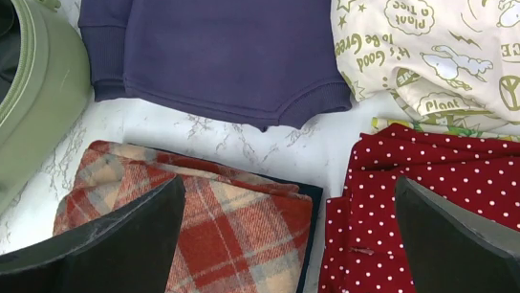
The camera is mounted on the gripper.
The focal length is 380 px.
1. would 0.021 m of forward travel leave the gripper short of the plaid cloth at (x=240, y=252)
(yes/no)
yes
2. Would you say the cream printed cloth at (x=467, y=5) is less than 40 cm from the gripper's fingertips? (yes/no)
yes
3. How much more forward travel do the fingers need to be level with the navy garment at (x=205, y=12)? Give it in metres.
0.278 m
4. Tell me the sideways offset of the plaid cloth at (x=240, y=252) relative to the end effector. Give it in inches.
left by 1.7 in
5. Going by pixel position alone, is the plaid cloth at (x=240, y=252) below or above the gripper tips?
below
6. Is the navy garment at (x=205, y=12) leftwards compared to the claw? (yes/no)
yes
